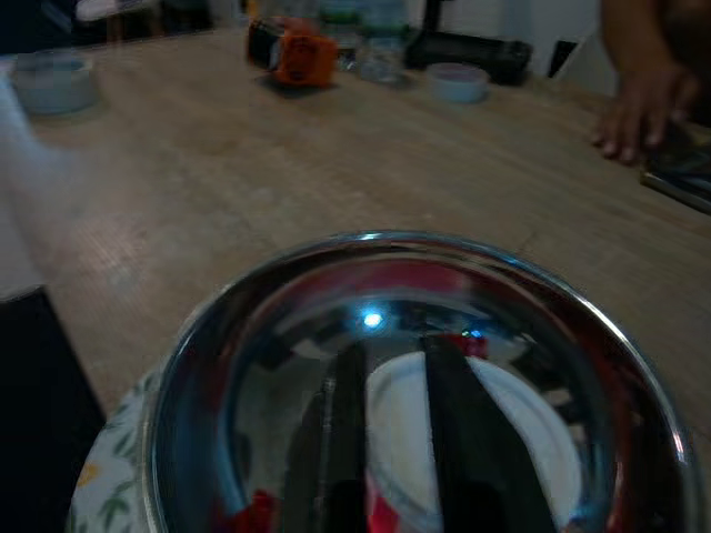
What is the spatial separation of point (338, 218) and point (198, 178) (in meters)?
0.15

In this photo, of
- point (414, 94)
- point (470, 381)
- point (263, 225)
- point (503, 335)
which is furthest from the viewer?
point (414, 94)

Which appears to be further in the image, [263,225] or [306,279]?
[263,225]

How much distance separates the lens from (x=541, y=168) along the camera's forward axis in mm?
479

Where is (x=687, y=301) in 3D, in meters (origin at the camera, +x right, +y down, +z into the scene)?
(0.240, 0.029, 0.327)

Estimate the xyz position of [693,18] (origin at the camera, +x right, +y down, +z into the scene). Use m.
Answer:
(0.449, -0.323, 0.606)

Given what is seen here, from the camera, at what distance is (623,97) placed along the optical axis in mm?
525

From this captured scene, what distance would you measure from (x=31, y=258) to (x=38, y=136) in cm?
23.0

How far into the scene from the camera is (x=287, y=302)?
0.23 metres

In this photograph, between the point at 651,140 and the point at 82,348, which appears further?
the point at 651,140

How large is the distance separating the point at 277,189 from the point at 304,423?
14.59 inches

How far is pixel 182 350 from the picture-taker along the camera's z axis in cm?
19.2

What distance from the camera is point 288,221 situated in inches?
15.34

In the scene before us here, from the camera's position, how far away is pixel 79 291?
1.053 ft

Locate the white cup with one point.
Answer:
(541,434)

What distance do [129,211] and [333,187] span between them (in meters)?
0.18

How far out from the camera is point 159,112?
1.824ft

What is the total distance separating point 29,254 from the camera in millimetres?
351
